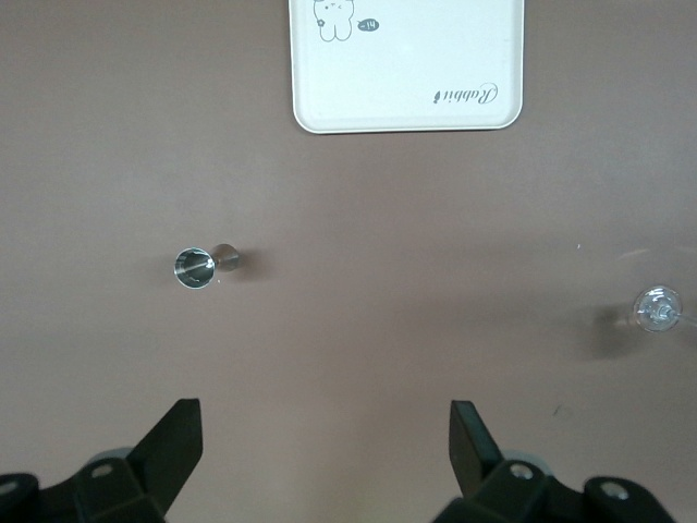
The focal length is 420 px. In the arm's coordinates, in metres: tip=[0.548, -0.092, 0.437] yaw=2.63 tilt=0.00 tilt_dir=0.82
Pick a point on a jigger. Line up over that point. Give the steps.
Jigger: at (197, 264)
Going straight down, the gripper lands at: (345, 281)
Offset right in the picture ≈ -0.171 m
Offset up in the picture ≈ 0.037 m
Picture right, in the arm's axes = (cos(yaw), sin(yaw)) = (cos(2.63), sin(2.63)) = (-0.872, 0.490)
Picture up, in the arm's axes = (-sin(yaw), cos(yaw)) = (-0.490, -0.872)
Move = offset right × picture right + offset up × picture up = -0.171 × (-0.872, 0.490) + 0.037 × (-0.490, -0.872) = (0.131, -0.116) m
Target = tip + move = (0.548, -0.092) + (0.131, -0.116) = (0.679, -0.208) m
Distance to move = √(0.131² + (-0.116)²) = 0.175 m
Lined up already (within 0.02 m)? 0.175 ≥ 0.02, so no
